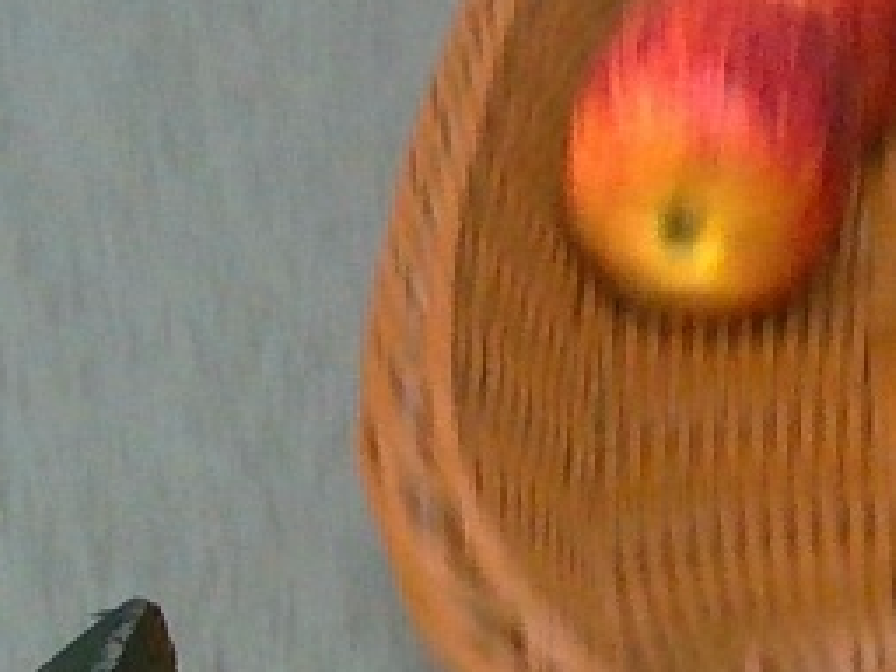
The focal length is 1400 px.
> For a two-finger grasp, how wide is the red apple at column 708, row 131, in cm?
6.1 cm
